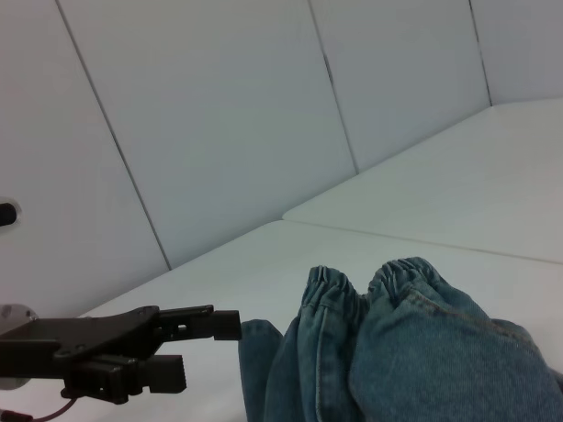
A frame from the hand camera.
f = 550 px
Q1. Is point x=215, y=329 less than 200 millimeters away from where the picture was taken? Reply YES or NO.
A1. NO

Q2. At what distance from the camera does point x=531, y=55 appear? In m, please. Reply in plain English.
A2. Point x=531, y=55 lies at roughly 1.028 meters from the camera.

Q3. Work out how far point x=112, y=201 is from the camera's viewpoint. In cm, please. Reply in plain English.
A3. In this image, the depth of point x=112, y=201 is roughly 81.2 centimeters.

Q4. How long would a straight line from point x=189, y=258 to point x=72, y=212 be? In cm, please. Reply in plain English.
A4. As the crow flies, point x=189, y=258 to point x=72, y=212 is 19.3 centimeters.

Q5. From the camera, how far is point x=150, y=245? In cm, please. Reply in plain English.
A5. Point x=150, y=245 appears at a camera distance of 85.4 centimeters.

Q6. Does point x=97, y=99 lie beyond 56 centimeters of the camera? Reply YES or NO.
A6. YES

